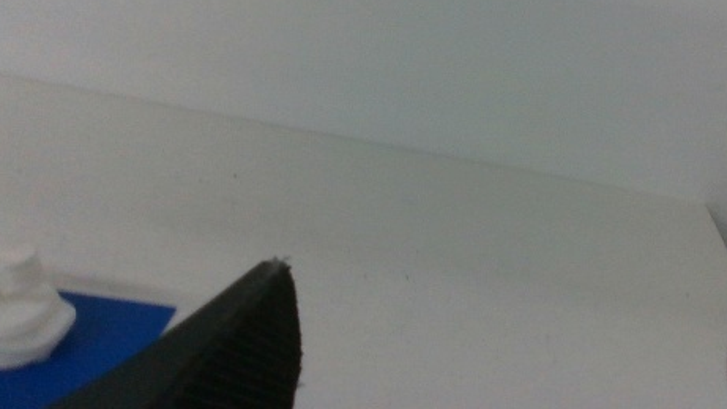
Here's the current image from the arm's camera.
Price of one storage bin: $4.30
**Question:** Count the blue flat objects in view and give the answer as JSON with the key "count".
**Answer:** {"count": 1}

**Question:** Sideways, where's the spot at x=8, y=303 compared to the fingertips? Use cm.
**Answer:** 23.4 left

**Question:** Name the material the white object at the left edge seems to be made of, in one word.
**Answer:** Plastic

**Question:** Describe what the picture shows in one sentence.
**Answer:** A blurry view of a mostly bare white surface against a pale wall, with a white rounded object on something flat and blue at the lower left and a dark ridged gripper finger in front.

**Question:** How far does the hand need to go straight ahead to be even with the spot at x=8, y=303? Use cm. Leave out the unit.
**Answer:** 19.1

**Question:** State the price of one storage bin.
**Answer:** One storage bin costs $4.30.

